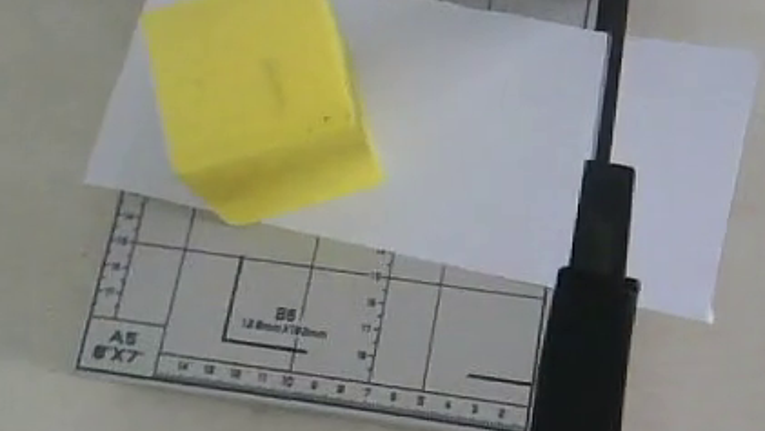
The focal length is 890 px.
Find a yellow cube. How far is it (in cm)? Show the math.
Pixel: (266, 133)
Edge pixels: (164, 127), (350, 72)
Size in pixels = √((350 − 164)² + (127 − 72)²) = 194 px
Actual size ≈ 6.4 cm
Distance = focal length × actual size ÷ size in pixels = 890 × 6.4 ÷ 194 = 29.4 cm
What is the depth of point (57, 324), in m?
0.39
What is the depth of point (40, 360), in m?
0.38
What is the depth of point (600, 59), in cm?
35.3
